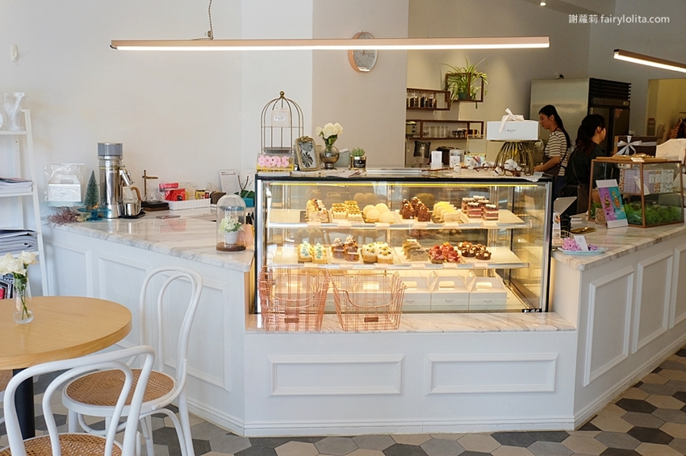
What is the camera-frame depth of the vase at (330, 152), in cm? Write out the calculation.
Edge pixels: (330, 136), (332, 169)
Real span across the view ≈ 19.3 cm
Span in the image = sqrt((332 - 330)^2 + (169 - 136)^2) = 33 px
Focal length ≈ 680 px
Distance from the camera = focal length * real span / span in the image = 680 * 19.3 / 33 = 397.7 cm
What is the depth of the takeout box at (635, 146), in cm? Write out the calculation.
Edge pixels: (614, 144), (656, 145)
Real span across the view ≈ 29.1 cm
Span in the image = sqrt((656 - 614)^2 + (145 - 144)^2) = 42 px
Distance from the camera = focal length * real span / span in the image = 680 * 29.1 / 42 = 471.1 cm
